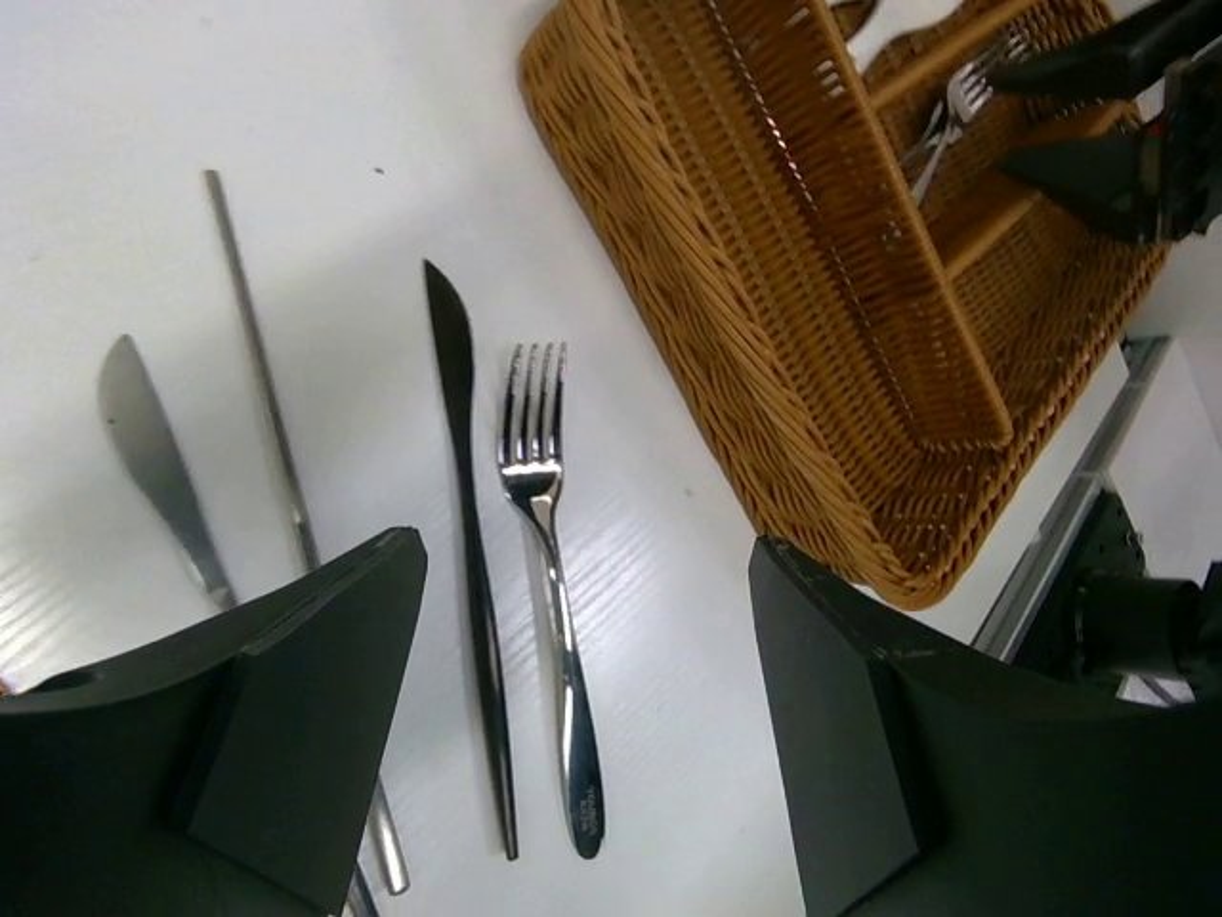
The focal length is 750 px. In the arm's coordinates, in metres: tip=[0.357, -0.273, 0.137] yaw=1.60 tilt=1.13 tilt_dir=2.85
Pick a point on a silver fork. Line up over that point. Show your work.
Silver fork: pixel (533, 449)
Where the gripper would land: (389, 560)
Offset right in the picture: about 0.051 m
Offset up in the picture: about 0.043 m
Picture right, in the arm's axes = (cos(yaw), sin(yaw)) = (cos(1.60), sin(1.60)) = (-0.029, 1.000)
Picture up, in the arm's axes = (-sin(yaw), cos(yaw)) = (-1.000, -0.029)
Move = offset right * picture right + offset up * picture up = 0.051 * (-0.029, 1.000) + 0.043 * (-1.000, -0.029) = (-0.044, 0.050) m
Target = tip + move = (0.357, -0.273) + (-0.044, 0.050) = (0.313, -0.223) m
Length of the move = sqrt((-0.044)^2 + 0.050^2) = 0.067 m
Lined up before the move (within 0.02 m)? 0.067 >= 0.02, so no
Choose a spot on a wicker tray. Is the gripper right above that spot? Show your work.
Wicker tray: pixel (764, 344)
Where the gripper would land: (389, 560)
Offset right in the picture: about 0.112 m
Offset up in the picture: about 0.080 m
Picture right, in the arm's axes = (cos(yaw), sin(yaw)) = (cos(1.60), sin(1.60)) = (-0.029, 1.000)
Picture up, in the arm's axes = (-sin(yaw), cos(yaw)) = (-1.000, -0.029)
Move = offset right * picture right + offset up * picture up = 0.112 * (-0.029, 1.000) + 0.080 * (-1.000, -0.029) = (-0.083, 0.110) m
Target = tip + move = (0.357, -0.273) + (-0.083, 0.110) = (0.274, -0.163) m
Length of the move = sqrt((-0.083)^2 + 0.110^2) = 0.138 m
Lined up (within 0.02 m)? 0.138 >= 0.02, so no
